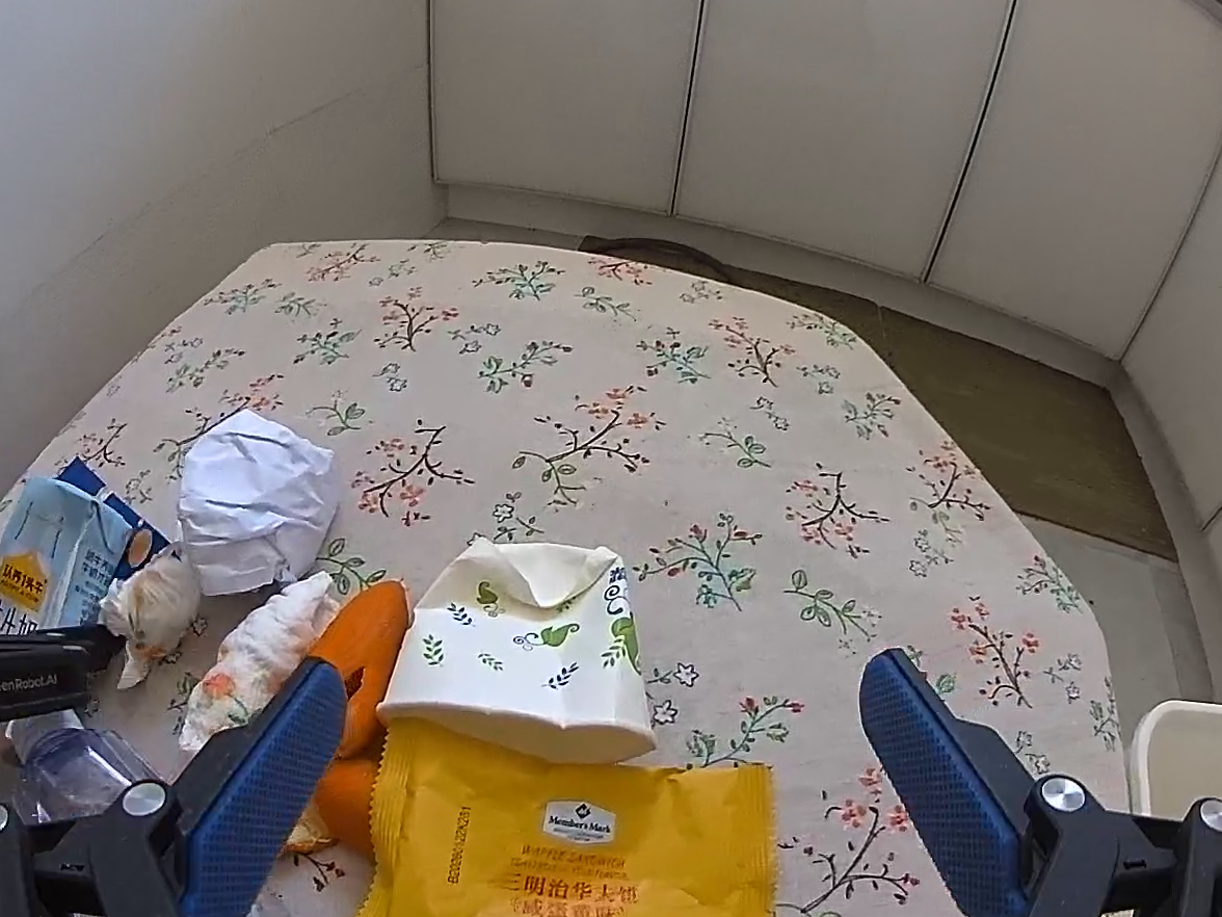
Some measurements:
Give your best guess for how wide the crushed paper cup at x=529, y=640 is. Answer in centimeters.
7.7 centimeters
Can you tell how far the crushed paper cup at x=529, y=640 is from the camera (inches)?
8.3 inches
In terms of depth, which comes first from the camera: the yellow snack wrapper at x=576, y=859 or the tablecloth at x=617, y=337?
the yellow snack wrapper
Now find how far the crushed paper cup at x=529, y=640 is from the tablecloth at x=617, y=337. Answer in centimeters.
20.2 centimeters
